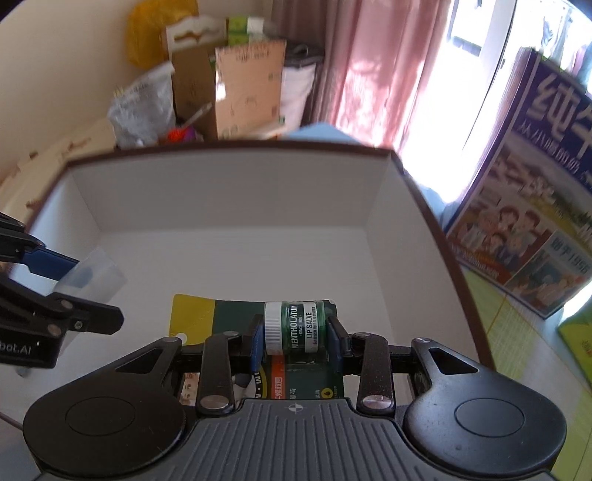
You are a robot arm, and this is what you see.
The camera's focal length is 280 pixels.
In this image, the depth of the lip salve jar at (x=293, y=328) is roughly 12.5 cm.
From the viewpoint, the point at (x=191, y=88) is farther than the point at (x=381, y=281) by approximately 55.5 cm.
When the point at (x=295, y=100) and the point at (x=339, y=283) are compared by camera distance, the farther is the point at (x=295, y=100).
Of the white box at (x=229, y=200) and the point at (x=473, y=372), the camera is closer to the point at (x=473, y=372).
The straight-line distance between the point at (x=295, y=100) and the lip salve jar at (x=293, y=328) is 134.6 cm.
